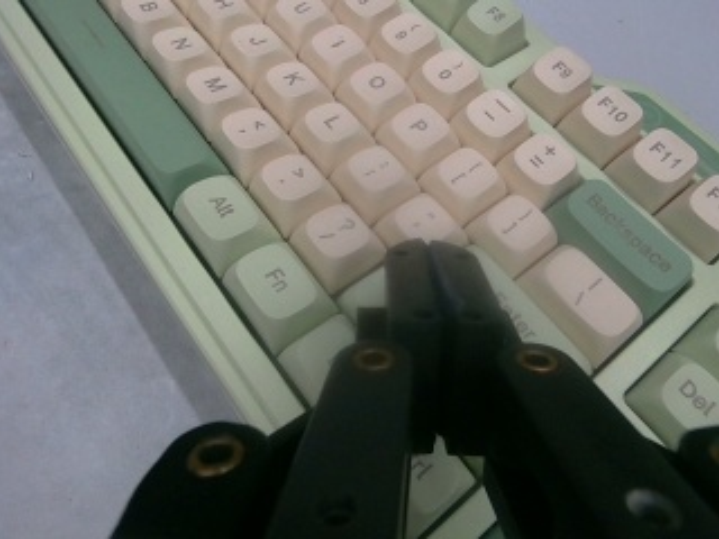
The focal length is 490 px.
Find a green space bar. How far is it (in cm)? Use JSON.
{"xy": [174, 156], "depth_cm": 12.0}
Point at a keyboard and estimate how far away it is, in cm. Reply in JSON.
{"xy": [295, 133], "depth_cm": 13.1}
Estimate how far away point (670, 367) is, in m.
0.109
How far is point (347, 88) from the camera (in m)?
0.138
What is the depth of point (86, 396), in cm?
11.8
